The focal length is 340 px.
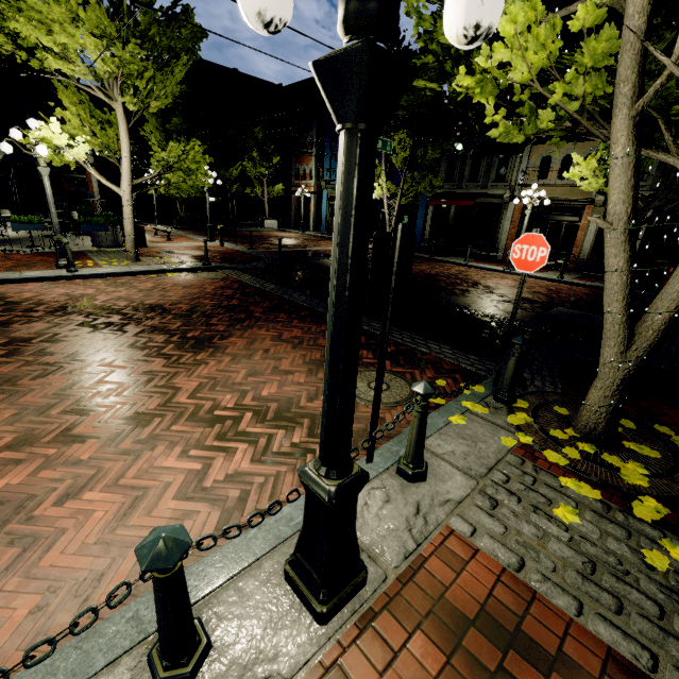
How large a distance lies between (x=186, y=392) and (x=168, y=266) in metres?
8.33

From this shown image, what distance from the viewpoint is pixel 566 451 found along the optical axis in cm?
342

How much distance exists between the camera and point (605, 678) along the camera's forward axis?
176 cm

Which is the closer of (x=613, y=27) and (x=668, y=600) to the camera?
(x=668, y=600)

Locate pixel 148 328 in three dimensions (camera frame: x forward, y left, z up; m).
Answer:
(6.21, 3.48, 0.19)

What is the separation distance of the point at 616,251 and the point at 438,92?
1957 cm

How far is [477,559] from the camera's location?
7.60 ft

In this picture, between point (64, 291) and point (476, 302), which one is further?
point (476, 302)

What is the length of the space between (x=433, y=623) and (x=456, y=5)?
3.03 metres

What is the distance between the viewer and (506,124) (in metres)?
3.32

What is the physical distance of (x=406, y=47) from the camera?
1753cm

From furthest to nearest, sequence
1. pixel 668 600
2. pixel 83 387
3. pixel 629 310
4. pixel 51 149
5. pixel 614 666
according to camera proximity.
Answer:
pixel 51 149
pixel 83 387
pixel 629 310
pixel 668 600
pixel 614 666

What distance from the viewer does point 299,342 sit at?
19.9 feet

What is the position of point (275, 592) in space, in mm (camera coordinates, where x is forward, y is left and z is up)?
(2010, 376, -1496)

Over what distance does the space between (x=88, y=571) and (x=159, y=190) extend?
27980 millimetres

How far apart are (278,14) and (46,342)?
6.05 m

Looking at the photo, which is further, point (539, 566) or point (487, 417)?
point (487, 417)

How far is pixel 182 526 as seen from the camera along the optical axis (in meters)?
1.48

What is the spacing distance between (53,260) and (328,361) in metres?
13.2

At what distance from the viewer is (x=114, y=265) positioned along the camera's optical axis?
10.6 m

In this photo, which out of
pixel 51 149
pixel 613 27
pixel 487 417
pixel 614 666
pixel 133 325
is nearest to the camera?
pixel 614 666

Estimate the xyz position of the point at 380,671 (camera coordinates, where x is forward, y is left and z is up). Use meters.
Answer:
(1.72, -0.21, -1.68)

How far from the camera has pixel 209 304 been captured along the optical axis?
7.89 meters
